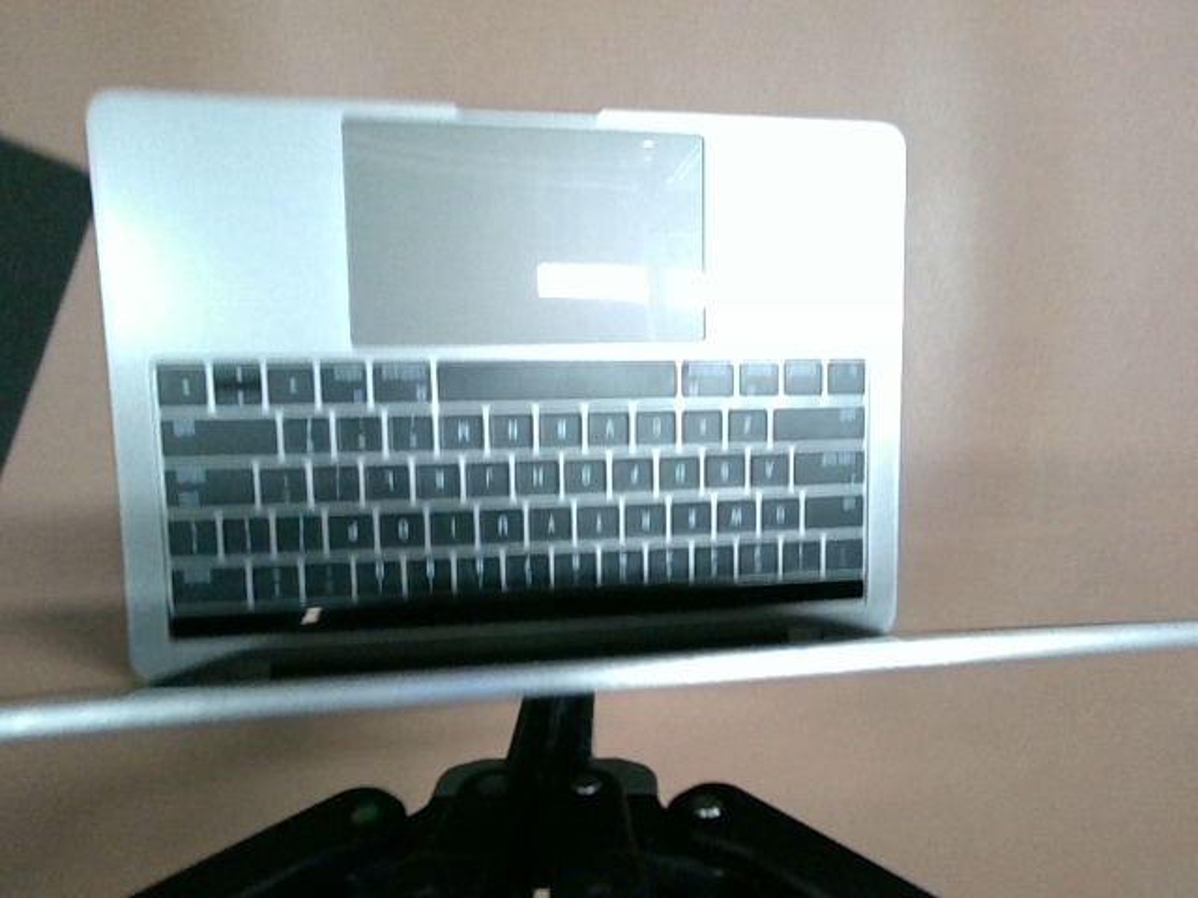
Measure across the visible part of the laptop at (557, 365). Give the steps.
True size ≈ 30.0 cm
Edge pixels: (111, 387), (899, 349)
Size in pixels = √((899 - 111)² + (387 - 349)²) = 789 px
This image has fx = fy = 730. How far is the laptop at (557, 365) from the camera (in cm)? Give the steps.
Depth = focal length · true size / size in pixels = 730 · 30.0 / 789 = 27.8 cm
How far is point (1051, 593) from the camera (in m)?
0.323
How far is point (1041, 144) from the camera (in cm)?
30.5
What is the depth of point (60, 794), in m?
0.269
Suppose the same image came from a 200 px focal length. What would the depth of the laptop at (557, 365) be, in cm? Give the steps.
Depth = focal length · true size / size in pixels = 200 · 30.0 / 789 = 7.6 cm
